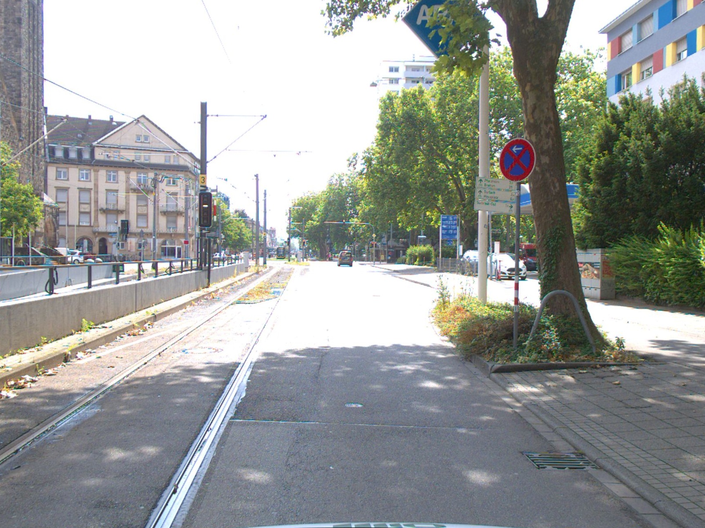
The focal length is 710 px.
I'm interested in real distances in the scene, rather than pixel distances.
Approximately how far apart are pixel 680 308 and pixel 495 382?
37.2 ft

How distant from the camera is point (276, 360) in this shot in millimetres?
10239

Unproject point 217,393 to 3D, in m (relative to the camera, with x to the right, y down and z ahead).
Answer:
(-1.49, 1.35, 7.81)

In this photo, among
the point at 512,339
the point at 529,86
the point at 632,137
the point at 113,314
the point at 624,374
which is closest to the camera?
the point at 624,374

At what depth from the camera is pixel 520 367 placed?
9478 mm

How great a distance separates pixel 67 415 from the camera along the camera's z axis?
6.73 meters

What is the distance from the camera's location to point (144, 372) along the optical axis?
9.04m

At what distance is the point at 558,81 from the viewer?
12406 mm

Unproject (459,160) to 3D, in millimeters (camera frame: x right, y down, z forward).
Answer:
(10309, -9524, 68534)

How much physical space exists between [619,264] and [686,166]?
429cm

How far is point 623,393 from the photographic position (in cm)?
783

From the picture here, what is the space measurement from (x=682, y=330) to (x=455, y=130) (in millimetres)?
57497

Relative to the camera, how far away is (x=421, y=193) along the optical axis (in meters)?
71.7

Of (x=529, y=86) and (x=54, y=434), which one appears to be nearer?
(x=54, y=434)

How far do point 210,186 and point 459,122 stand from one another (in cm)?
4171

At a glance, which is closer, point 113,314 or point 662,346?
point 662,346

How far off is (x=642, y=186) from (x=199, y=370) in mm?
16129

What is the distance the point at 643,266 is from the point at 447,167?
172 feet

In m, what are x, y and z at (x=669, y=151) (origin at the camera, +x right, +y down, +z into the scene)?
(9.17, -3.10, 20.57)

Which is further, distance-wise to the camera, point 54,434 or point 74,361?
point 74,361

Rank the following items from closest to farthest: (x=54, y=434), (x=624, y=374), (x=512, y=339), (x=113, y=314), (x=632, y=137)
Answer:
(x=54, y=434), (x=624, y=374), (x=512, y=339), (x=113, y=314), (x=632, y=137)

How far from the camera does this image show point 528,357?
958 cm

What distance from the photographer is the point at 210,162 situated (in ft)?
92.0
